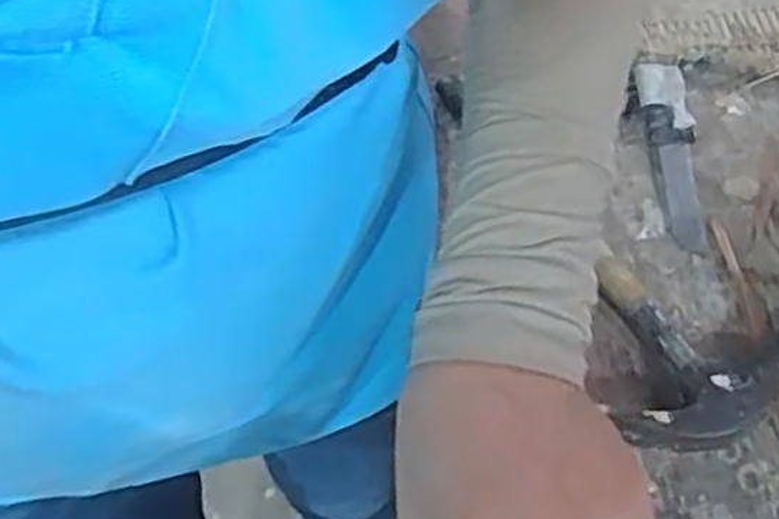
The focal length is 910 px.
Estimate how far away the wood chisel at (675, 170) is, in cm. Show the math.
Opposite edges: (652, 61), (696, 253)
Real size: about 10.2 cm
Apparent size = sqrt((696 - 652)^2 + (253 - 61)^2) = 197 px
Depth = focal length * real size / apparent size = 910 * 10.2 / 197 = 47.1 cm
